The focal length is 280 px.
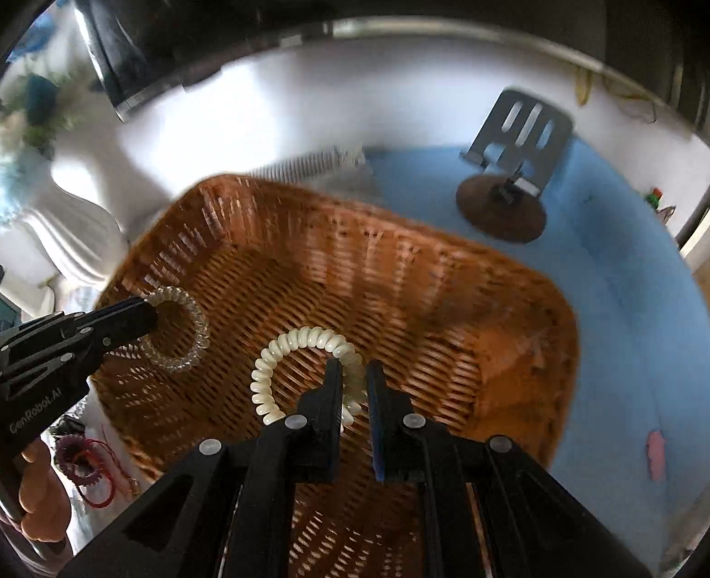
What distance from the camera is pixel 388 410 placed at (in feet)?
0.28

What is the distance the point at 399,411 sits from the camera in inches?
3.34

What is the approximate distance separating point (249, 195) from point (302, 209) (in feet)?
0.17

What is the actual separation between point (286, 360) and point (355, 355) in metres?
0.05

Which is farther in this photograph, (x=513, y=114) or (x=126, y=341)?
(x=513, y=114)

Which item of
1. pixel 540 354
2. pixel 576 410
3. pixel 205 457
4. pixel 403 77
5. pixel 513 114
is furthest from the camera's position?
pixel 403 77

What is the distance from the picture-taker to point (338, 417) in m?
0.08

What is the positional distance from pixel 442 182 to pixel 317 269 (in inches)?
6.32

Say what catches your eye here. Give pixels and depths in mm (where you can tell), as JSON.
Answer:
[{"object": "brown woven wicker basket", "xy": [515, 311], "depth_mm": 129}, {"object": "cream spiral coil hair tie", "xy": [305, 357]}]

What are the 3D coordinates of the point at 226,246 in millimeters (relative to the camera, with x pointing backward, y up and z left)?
(-228, 38, 114)

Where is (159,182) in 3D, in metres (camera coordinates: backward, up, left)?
(-0.258, 0.128, 0.233)

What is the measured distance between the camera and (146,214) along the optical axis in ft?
0.93

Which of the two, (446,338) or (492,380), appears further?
(446,338)

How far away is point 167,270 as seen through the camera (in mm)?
194

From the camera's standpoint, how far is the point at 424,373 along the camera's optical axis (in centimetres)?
15.4

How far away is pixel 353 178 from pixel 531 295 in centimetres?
19.6

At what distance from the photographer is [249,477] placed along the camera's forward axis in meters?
0.05

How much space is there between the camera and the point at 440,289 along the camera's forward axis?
152mm
